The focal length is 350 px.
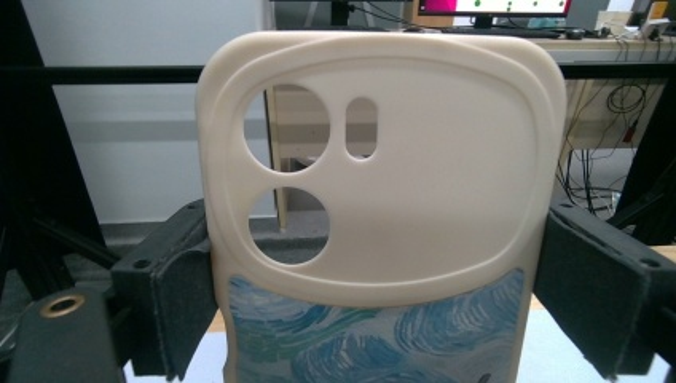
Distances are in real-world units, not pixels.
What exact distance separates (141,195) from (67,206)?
270mm

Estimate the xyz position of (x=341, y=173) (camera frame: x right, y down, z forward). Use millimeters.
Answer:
(1, -4, 78)

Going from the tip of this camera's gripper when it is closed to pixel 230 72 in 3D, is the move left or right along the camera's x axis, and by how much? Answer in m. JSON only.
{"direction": "left", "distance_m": 0.032}

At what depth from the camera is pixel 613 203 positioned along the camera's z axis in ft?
5.41

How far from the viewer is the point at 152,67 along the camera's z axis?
85.9 centimetres

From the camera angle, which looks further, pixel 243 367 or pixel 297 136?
pixel 297 136

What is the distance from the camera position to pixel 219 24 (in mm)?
1078

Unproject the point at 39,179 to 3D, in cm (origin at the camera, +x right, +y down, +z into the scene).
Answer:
(-89.4, -3.5, 102.0)

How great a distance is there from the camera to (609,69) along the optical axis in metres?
0.95

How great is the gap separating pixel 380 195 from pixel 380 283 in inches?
0.87

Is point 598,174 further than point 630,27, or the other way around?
point 598,174

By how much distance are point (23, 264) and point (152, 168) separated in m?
0.47

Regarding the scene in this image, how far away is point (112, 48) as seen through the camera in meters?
1.08

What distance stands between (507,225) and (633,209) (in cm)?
153.2

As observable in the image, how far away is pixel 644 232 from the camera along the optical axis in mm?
1248

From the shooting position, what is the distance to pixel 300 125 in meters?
1.31

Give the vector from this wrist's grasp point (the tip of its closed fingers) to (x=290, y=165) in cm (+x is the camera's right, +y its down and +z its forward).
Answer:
(-21.1, -11.6, 133.4)

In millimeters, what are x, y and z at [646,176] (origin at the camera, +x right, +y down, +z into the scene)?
(1073, -52, 1196)

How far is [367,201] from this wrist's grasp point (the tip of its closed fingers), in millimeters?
34

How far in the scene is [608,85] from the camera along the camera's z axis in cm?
132.7

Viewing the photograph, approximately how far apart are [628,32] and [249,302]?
1854 millimetres

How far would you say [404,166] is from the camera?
0.255 feet

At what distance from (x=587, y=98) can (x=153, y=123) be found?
1.64m

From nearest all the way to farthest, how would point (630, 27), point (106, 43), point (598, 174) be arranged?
point (106, 43) → point (630, 27) → point (598, 174)

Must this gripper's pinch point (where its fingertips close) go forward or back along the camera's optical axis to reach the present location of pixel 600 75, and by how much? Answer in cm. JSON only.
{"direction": "forward", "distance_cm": 84.5}

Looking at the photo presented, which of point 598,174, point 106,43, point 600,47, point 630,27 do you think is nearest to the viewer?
point 106,43

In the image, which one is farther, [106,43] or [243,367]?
[106,43]
